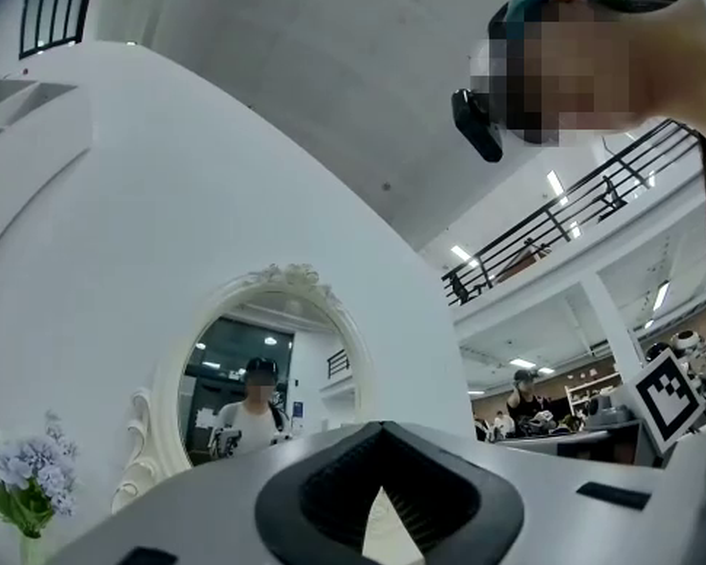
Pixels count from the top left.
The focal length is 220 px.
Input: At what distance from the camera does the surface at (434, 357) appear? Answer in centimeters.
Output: around 84.5 cm
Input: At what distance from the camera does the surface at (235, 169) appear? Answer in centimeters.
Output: around 80.9 cm
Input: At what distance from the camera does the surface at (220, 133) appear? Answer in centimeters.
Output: around 90.5 cm
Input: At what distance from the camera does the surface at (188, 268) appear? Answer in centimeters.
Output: around 51.2 cm
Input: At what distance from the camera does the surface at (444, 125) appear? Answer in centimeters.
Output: around 311.7 cm
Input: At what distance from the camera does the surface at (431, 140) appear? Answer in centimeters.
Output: around 332.5 cm
